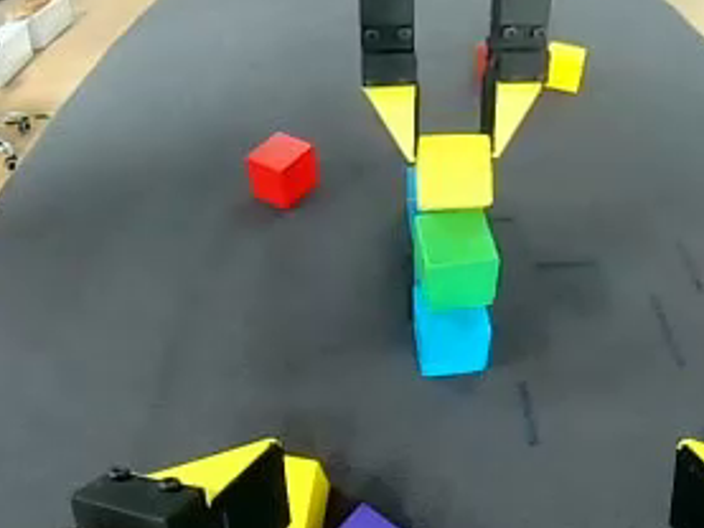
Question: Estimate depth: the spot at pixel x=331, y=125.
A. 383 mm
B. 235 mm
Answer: A

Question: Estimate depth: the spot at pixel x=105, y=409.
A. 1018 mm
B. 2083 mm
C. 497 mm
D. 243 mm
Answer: D

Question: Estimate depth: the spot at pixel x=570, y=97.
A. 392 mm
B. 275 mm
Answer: A

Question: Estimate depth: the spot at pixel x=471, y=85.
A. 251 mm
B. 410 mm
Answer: B

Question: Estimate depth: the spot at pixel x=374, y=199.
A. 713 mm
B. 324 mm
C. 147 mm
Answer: B

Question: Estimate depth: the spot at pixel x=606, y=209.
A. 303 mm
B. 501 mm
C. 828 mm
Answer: A

